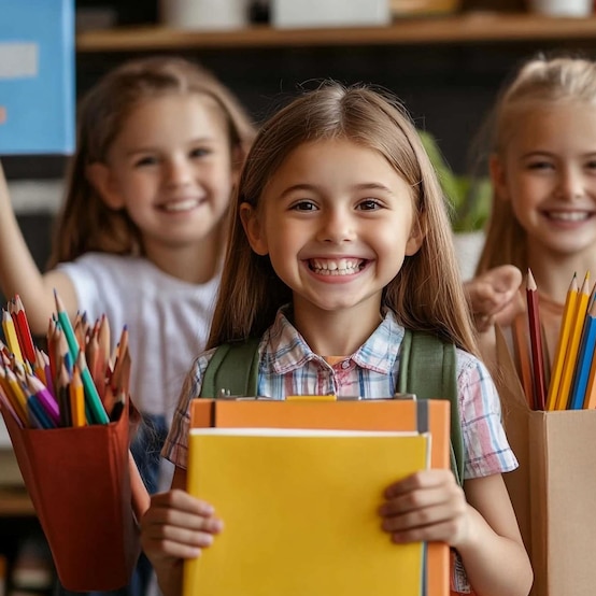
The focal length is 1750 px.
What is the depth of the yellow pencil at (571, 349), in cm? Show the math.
Edge pixels: (589, 273), (560, 410)
Actual span parallel to the image plane ≈ 12.0 cm
Apparent span = √((589 - 560)² + (410 - 273)²) = 140 px
Distance from the camera = focal length × actual span / apparent span = 1750 × 12.0 / 140 = 150.0 cm
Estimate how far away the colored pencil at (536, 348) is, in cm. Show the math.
Edge pixels: (530, 270), (541, 410)
Actual span parallel to the image plane ≈ 12.3 cm
Apparent span = √((541 - 530)² + (410 - 270)²) = 140 px
Distance from the camera = focal length × actual span / apparent span = 1750 × 12.3 / 140 = 153.8 cm
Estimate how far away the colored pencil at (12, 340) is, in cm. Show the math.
Edge pixels: (3, 309), (18, 363)
Actual span parallel to the image plane ≈ 4.6 cm
Apparent span = √((18 - 3)² + (363 - 309)²) = 56 px
Distance from the camera = focal length × actual span / apparent span = 1750 × 4.6 / 56 = 143.7 cm
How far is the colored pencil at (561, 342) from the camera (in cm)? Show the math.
Edge pixels: (576, 275), (550, 410)
Actual span parallel to the image plane ≈ 11.9 cm
Apparent span = √((576 - 550)² + (410 - 275)²) = 137 px
Distance from the camera = focal length × actual span / apparent span = 1750 × 11.9 / 137 = 152.0 cm
